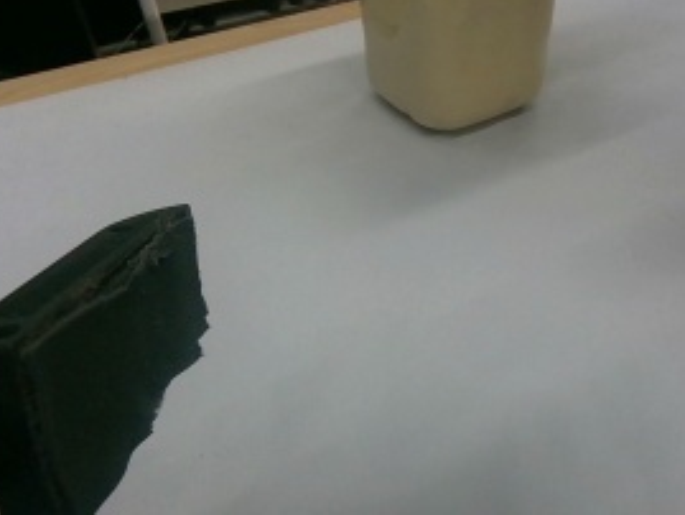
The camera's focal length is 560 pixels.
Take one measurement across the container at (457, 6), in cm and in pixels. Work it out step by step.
Real size ≈ 9.8 cm
Edges: (362, 17), (551, 17)
Apparent size = 551 - 362 = 189 px
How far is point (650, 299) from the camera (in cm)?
20.7
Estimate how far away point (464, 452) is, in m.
0.163
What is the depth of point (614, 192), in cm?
25.8
